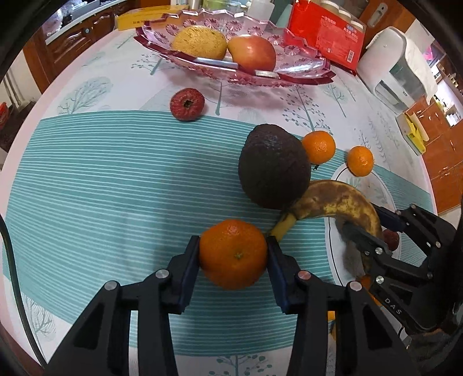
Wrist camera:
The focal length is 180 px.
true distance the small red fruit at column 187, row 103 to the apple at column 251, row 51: 10.7 cm
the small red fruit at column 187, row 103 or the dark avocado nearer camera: the dark avocado
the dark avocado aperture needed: 5.4 cm
